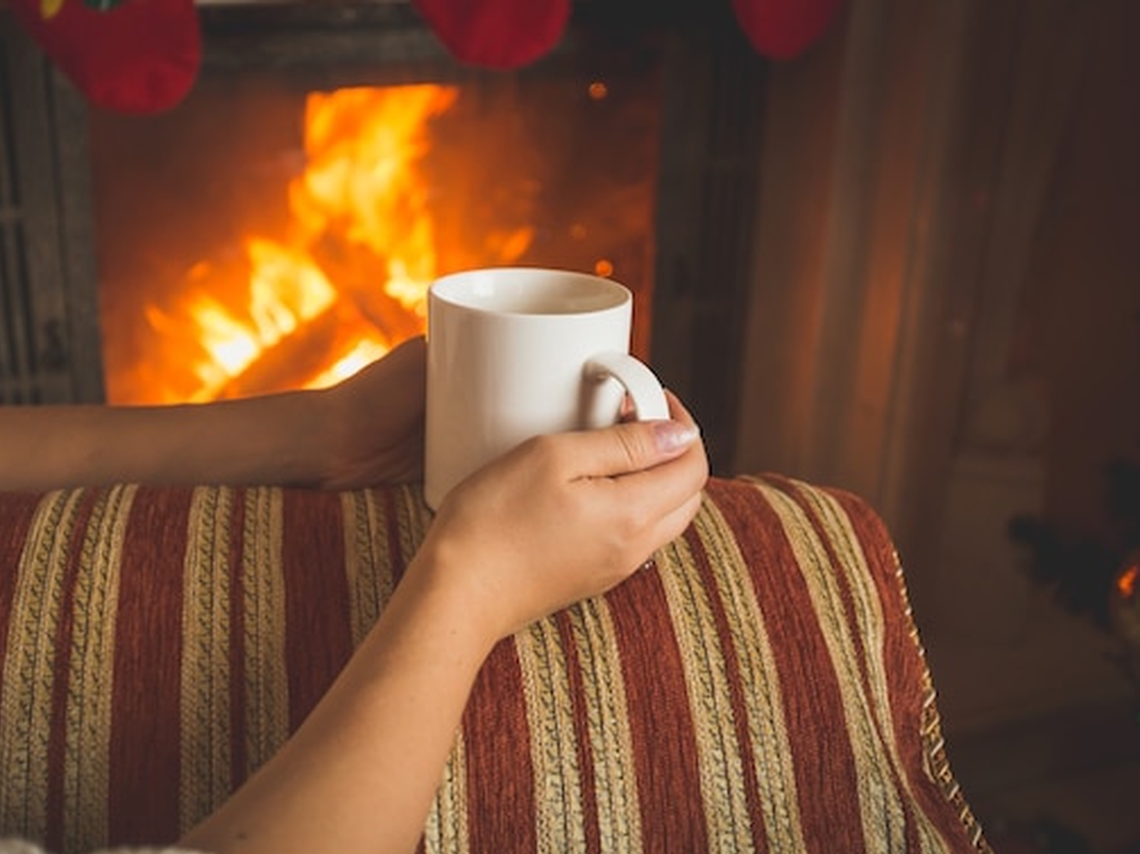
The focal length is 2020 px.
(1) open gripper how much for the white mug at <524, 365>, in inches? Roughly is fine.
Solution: 3in
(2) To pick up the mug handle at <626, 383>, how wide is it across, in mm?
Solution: 33mm
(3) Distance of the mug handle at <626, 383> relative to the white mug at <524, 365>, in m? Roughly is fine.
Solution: 0.04m
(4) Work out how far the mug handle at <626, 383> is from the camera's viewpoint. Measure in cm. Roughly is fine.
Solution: 80cm
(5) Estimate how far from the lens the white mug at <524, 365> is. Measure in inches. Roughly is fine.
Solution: 32in
